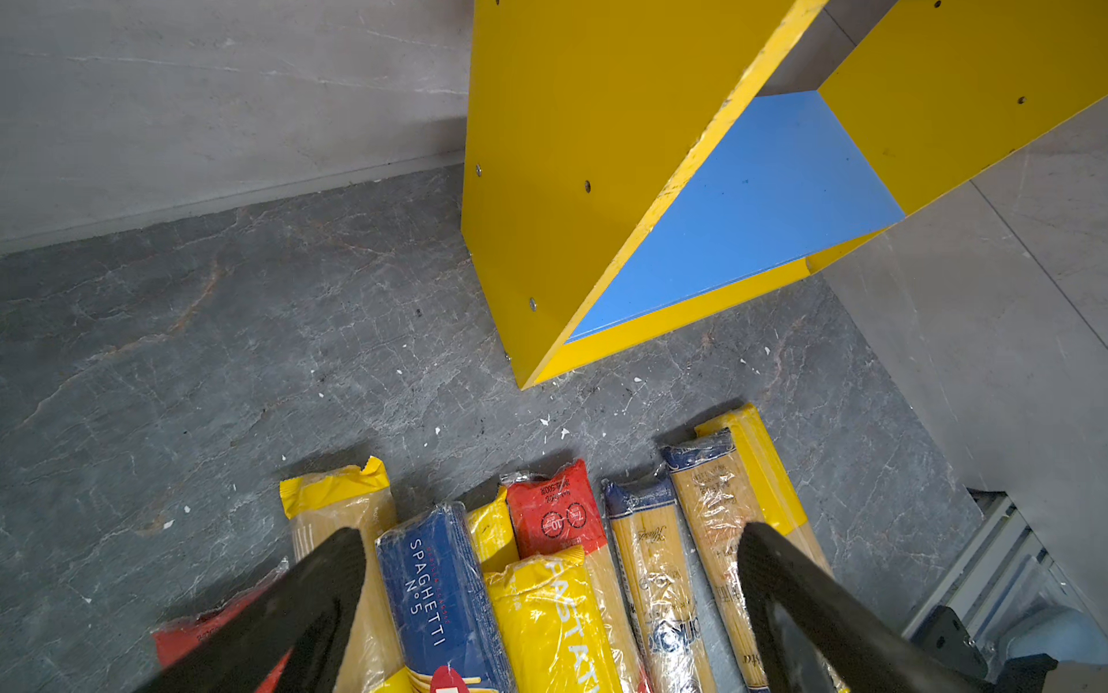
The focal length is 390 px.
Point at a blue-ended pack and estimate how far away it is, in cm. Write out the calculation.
Location: (444, 619)
Edges: (394, 622), (488, 595)
Apparent size = sqrt((488 - 394)^2 + (622 - 595)^2) = 98 px
Physical size ≈ 7.0 cm
Distance = focal length * physical size / apparent size = 390 * 7.0 / 98 = 27.9 cm
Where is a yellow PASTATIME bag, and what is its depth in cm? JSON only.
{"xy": [544, 602], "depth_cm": 31.5}
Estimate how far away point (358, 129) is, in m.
0.443
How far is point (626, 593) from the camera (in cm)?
37.2
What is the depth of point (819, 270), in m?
0.600
